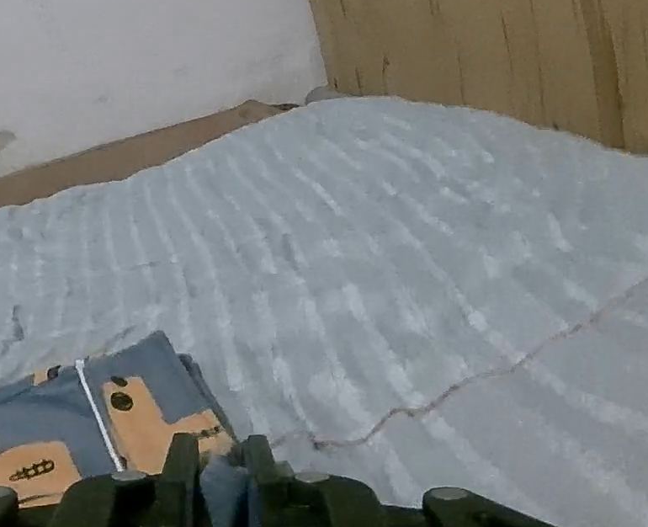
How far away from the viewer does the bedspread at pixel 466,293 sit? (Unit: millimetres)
245
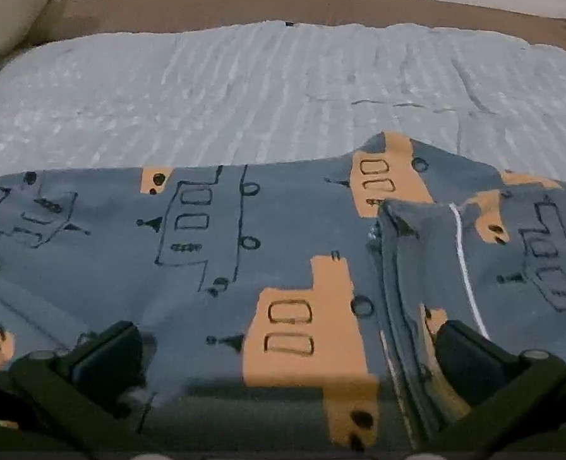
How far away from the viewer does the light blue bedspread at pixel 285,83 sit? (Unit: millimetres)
426
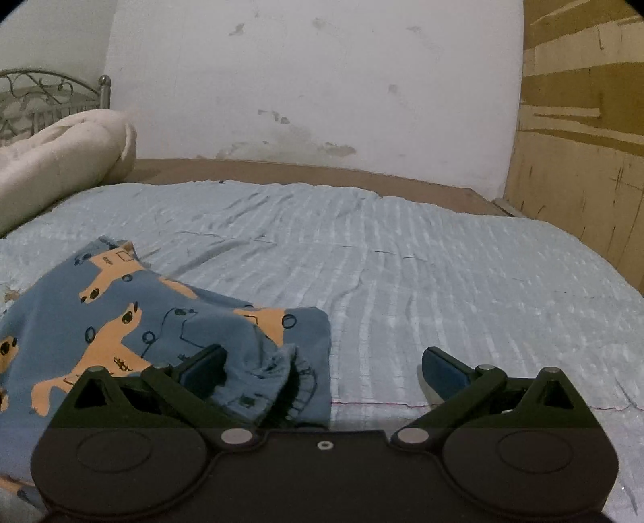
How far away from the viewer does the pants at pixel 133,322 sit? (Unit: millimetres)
150
